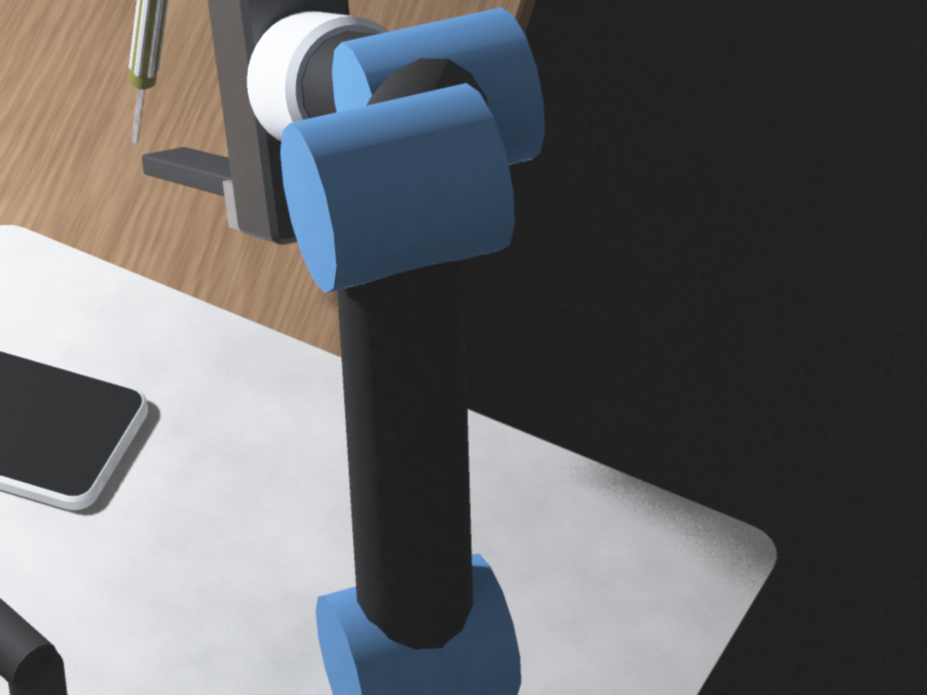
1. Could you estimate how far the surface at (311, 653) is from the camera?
1.157 meters or so.
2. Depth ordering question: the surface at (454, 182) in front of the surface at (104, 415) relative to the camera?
yes
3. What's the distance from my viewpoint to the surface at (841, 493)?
The depth is 2.111 meters.
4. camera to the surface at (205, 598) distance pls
1.176 meters.
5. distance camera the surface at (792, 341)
Roughly 2.222 meters from the viewpoint.
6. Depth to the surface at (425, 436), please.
About 0.938 meters from the camera.
